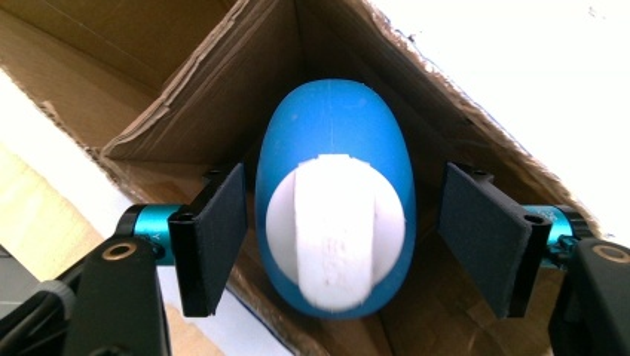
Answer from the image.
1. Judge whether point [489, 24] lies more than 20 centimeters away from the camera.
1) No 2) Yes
2
